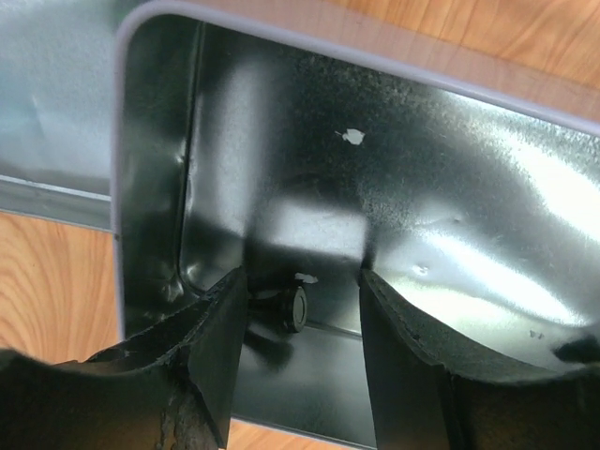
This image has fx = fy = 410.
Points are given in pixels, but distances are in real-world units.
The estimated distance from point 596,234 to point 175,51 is 14 cm.
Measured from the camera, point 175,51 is 11 cm away.
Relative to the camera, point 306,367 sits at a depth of 16 cm.
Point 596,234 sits 13 cm from the camera.
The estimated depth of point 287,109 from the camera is 12 cm.
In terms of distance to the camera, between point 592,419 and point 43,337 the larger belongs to point 43,337.
